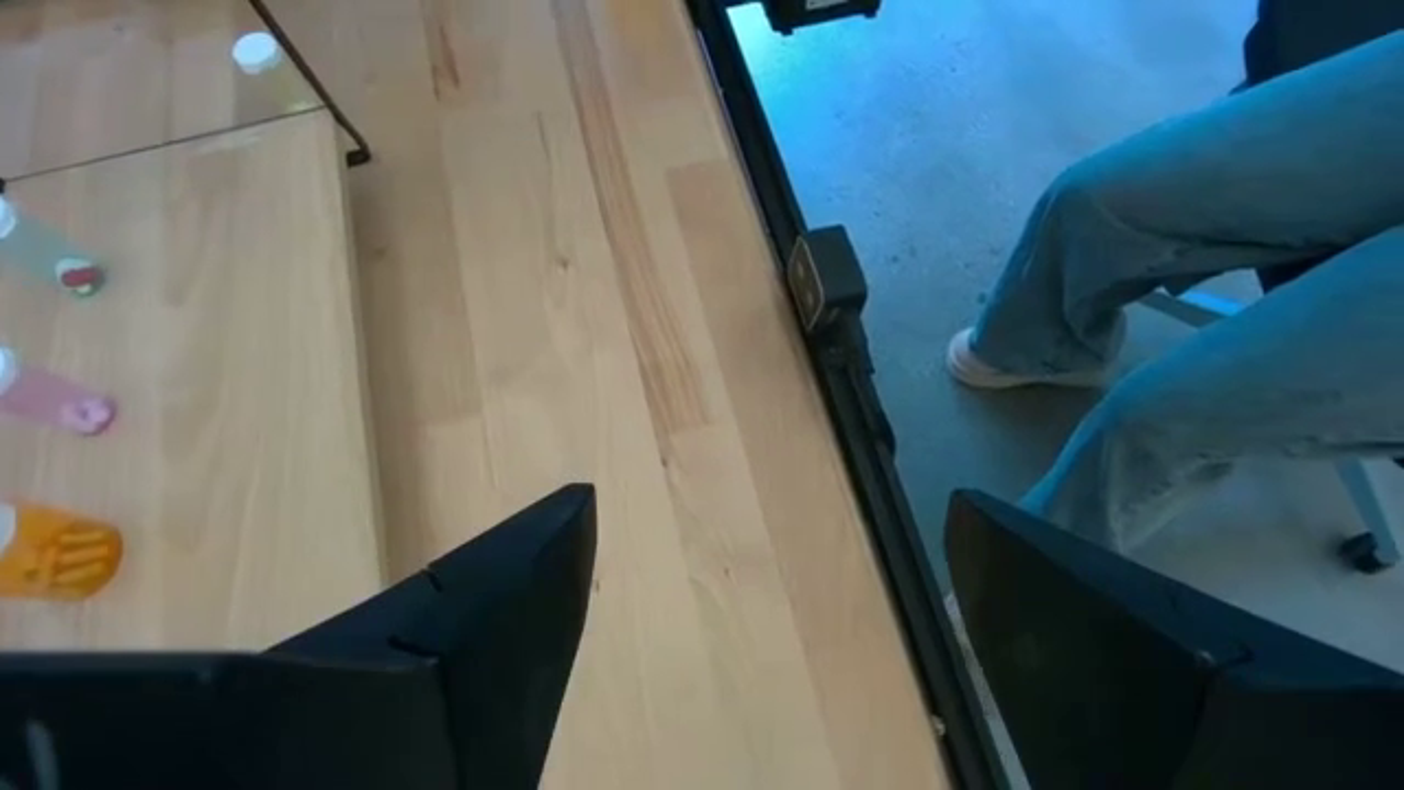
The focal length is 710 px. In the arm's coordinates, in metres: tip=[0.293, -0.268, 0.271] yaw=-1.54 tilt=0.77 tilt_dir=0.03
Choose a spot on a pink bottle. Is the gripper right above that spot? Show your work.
Pink bottle: at (40, 396)
Spot straight below the gripper: (730, 664)
Error right in the picture ≈ -0.328 m
Error up in the picture ≈ 0.114 m
Picture right, in the arm's axes = (cos(yaw), sin(yaw)) = (cos(-1.54), sin(-1.54)) = (0.031, -1.000)
Picture up, in the arm's axes = (-sin(yaw), cos(yaw)) = (1.000, 0.031)
Move = error right × picture right + error up × picture up = -0.328 × (0.031, -1.000) + 0.114 × (1.000, 0.031) = (0.104, 0.332) m
New position = tip + move = (0.293, -0.268) + (0.104, 0.332) = (0.397, 0.064) m
Length of the move = √(0.104² + 0.332²) = 0.348 m
Lined up (within 0.02 m)? 0.348 ≥ 0.02, so no
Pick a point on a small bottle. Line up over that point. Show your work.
Small bottle: at (60, 549)
Spot straight below the gripper: (730, 664)
Error right in the picture ≈ -0.301 m
Error up in the picture ≈ 0.043 m
Picture right, in the arm's axes = (cos(yaw), sin(yaw)) = (cos(-1.54), sin(-1.54)) = (0.031, -1.000)
Picture up, in the arm's axes = (-sin(yaw), cos(yaw)) = (1.000, 0.031)
Move = error right × picture right + error up × picture up = -0.301 × (0.031, -1.000) + 0.043 × (1.000, 0.031) = (0.034, 0.302) m
New position = tip + move = (0.293, -0.268) + (0.034, 0.302) = (0.327, 0.034) m
Length of the move = √(0.034² + 0.302²) = 0.304 m
Lined up to begin with (within 0.02 m)? 0.304 ≥ 0.02, so no
